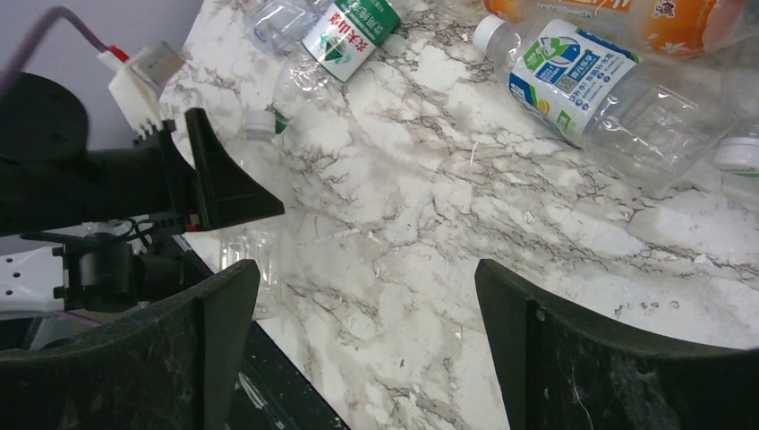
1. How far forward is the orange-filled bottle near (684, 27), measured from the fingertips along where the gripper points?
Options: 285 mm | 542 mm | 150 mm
150 mm
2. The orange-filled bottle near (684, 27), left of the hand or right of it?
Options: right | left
right
